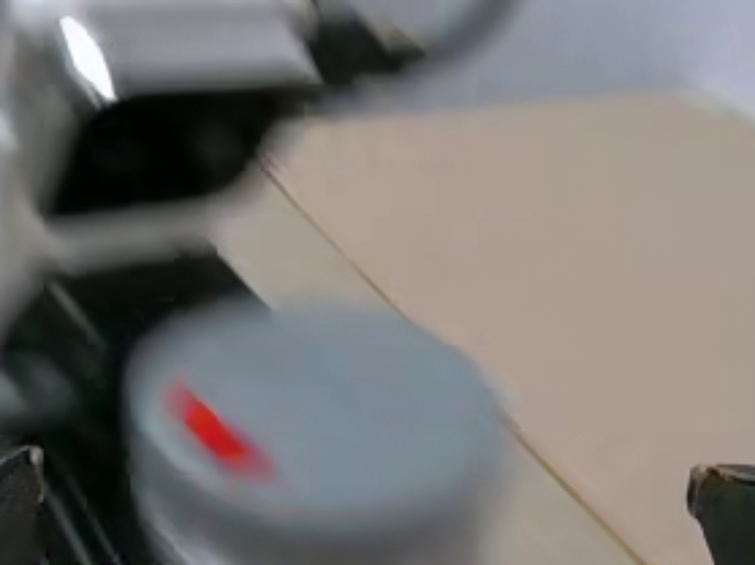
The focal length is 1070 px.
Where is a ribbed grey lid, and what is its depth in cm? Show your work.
Location: (324, 422)
Endpoints: (130, 417), (500, 427)
Size in the image = √((500 − 130)² + (427 − 417)²) = 370 px
Actual size ≈ 4.7 cm
Distance = focal length × actual size / size in the image = 1070 × 4.7 / 370 = 13.6 cm
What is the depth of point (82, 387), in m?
0.175
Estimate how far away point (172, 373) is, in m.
0.145
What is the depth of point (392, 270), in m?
0.568
